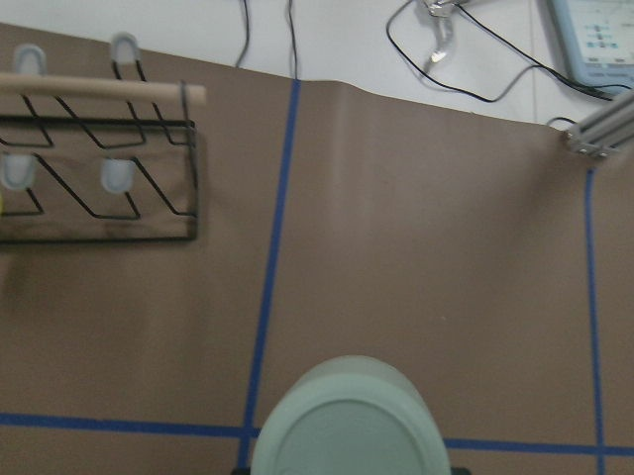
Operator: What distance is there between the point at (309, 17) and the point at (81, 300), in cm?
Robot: Approximately 51.5 cm.
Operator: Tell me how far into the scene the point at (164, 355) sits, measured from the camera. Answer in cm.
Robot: Approximately 44.3 cm.
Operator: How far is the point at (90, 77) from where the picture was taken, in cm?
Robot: Approximately 48.8 cm.
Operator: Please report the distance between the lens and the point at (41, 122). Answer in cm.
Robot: Approximately 46.3 cm.
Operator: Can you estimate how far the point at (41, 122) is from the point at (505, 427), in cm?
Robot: Approximately 59.1 cm.
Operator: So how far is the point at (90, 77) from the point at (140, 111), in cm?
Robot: Approximately 6.3 cm.
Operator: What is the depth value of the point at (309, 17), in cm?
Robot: Approximately 69.3 cm.
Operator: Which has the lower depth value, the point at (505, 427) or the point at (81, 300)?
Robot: The point at (81, 300).
